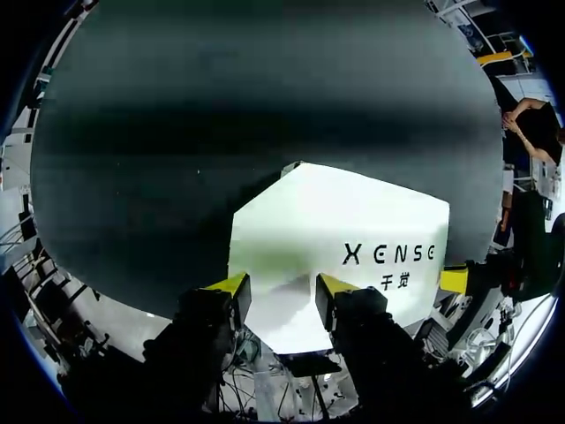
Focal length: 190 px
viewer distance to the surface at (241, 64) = 13.3 centimetres
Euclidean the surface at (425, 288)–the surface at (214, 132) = 26.2 centimetres
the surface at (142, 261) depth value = 15.5 centimetres
